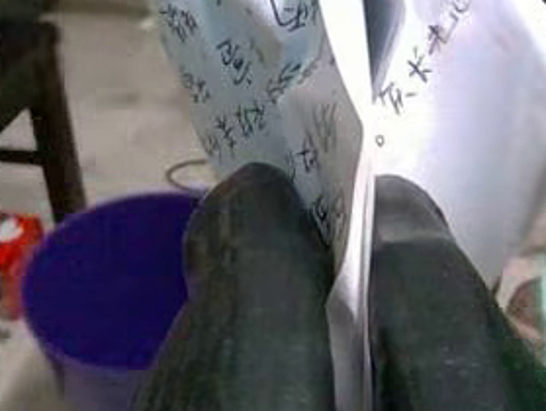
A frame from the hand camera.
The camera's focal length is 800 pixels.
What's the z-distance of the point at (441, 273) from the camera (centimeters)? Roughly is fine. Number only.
7
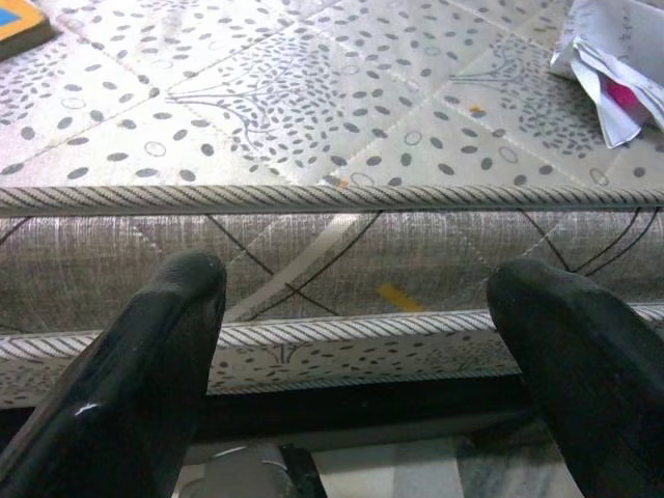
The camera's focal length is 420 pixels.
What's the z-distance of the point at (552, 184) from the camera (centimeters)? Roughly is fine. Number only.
22
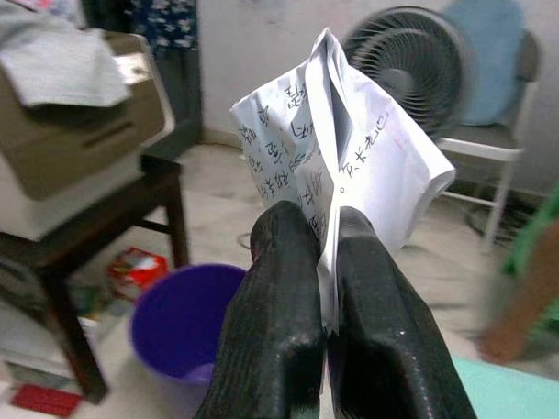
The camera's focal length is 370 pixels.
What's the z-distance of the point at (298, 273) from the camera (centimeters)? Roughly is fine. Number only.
6
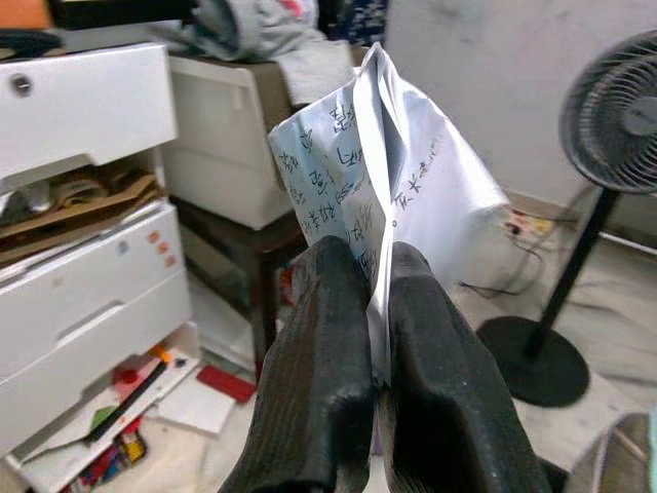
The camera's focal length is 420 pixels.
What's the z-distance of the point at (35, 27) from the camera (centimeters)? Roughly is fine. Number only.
49
